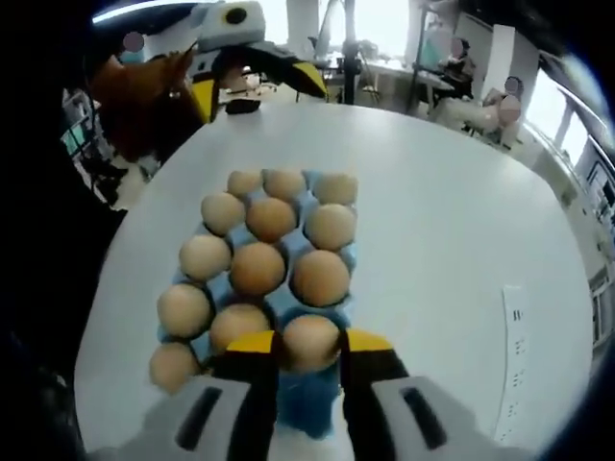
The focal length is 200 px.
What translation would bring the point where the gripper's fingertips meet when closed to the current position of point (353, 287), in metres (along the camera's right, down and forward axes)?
(0.026, -0.011, 0.044)

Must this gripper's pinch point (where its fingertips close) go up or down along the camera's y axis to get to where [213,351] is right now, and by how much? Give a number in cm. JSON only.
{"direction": "down", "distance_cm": 2.3}

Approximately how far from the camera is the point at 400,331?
0.15m

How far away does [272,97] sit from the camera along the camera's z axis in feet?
8.17

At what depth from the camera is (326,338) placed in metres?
0.11

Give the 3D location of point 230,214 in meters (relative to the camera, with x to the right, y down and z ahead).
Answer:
(-0.071, -0.020, 0.167)

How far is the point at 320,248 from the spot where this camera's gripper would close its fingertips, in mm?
55

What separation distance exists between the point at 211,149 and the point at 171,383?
14.44 inches

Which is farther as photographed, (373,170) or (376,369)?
(373,170)

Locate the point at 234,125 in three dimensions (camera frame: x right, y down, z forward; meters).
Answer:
(-0.170, -0.251, 0.381)

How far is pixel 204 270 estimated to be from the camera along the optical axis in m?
0.14

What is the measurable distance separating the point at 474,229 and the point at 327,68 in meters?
0.55

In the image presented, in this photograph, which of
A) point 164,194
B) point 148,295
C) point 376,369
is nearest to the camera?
point 376,369

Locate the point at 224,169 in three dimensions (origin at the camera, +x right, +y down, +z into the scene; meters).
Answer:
(-0.131, -0.103, 0.276)

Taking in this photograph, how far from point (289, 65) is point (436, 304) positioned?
26.8 cm

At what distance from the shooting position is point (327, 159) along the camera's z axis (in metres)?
0.28

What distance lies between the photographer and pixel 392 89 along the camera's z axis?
170.9 centimetres

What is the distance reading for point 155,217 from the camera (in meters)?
0.23

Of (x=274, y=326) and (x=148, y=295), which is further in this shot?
(x=148, y=295)

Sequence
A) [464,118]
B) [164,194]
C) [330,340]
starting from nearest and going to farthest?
[330,340] < [164,194] < [464,118]

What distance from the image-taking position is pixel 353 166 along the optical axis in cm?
27.2

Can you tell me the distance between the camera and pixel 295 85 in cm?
15.2

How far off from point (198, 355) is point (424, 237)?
0.24 m

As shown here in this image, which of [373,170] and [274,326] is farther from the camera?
[373,170]

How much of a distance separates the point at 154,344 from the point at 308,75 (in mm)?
291

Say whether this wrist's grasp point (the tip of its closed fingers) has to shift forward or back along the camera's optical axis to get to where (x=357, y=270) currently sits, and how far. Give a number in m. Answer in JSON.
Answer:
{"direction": "forward", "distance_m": 0.054}

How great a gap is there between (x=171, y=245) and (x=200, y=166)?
159 millimetres
